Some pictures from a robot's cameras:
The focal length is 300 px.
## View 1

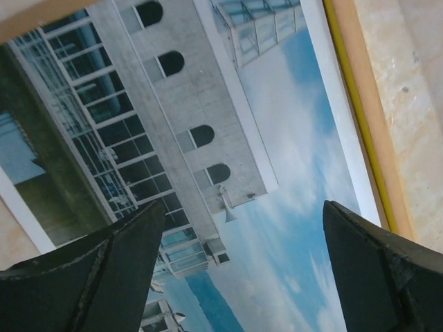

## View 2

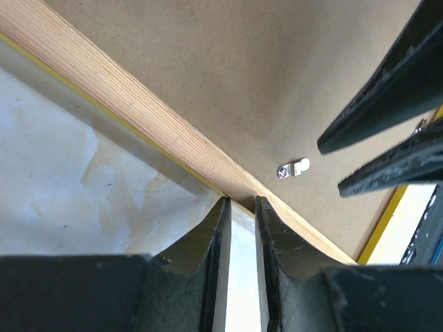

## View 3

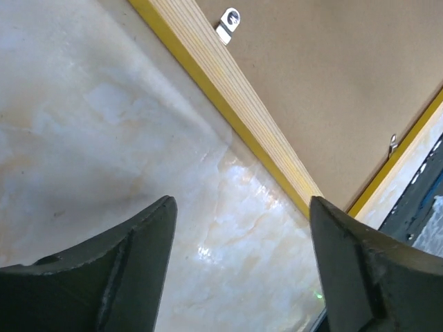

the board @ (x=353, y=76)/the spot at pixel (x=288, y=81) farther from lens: The board @ (x=353, y=76)
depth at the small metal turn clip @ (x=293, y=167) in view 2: 16.9 cm
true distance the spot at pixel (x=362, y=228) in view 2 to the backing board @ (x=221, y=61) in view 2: 16.9 cm
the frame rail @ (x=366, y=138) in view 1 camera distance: 24.6 cm
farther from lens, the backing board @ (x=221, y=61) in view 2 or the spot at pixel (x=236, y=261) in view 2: The spot at pixel (x=236, y=261) in view 2
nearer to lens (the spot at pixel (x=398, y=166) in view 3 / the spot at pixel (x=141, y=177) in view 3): The spot at pixel (x=141, y=177) in view 3
